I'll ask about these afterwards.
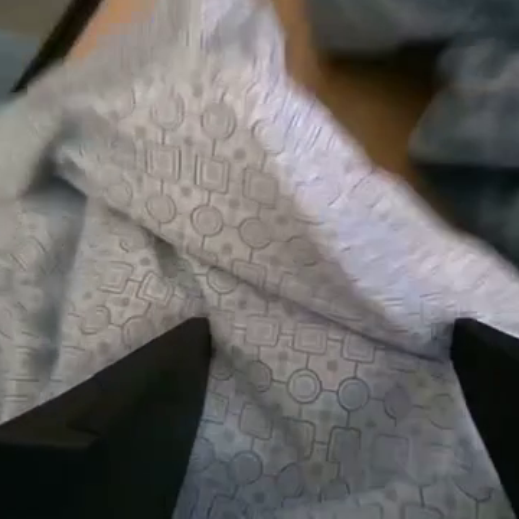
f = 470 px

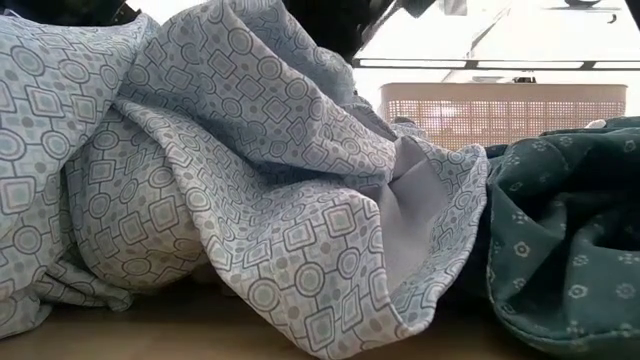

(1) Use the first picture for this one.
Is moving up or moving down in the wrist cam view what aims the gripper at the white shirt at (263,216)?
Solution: Up, in its own frame.
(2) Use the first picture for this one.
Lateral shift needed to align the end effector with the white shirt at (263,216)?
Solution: Something like 0.7 inches left.
